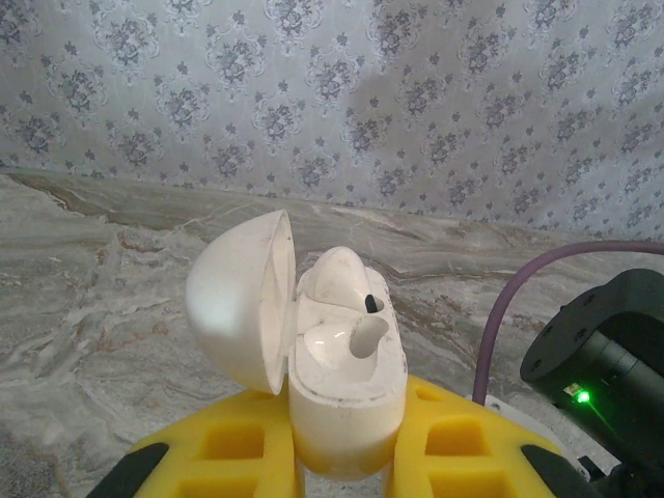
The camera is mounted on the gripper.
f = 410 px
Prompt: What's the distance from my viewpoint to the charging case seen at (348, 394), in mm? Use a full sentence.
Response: The charging case seen at (348, 394) lies at roughly 62mm from the camera.

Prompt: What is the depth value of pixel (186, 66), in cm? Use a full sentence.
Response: Pixel (186, 66) has a depth from the camera of 46.8cm.

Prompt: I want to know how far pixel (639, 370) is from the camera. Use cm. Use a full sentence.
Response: The depth of pixel (639, 370) is 15.3cm.

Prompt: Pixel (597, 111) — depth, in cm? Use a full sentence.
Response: The camera is separated from pixel (597, 111) by 56.6cm.

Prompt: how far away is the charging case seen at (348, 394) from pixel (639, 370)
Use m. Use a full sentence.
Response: Between pixel (639, 370) and the charging case seen at (348, 394), the distance is 0.147m.

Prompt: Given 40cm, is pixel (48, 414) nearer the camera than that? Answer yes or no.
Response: yes

